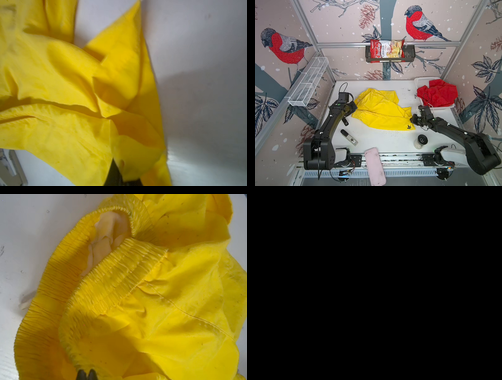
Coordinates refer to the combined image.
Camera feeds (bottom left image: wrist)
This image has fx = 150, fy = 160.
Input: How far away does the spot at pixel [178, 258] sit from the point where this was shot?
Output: 0.179 m
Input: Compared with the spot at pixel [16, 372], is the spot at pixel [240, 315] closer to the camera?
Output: no
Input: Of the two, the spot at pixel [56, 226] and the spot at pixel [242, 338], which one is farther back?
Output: the spot at pixel [242, 338]
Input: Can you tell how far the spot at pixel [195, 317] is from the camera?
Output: 0.201 m
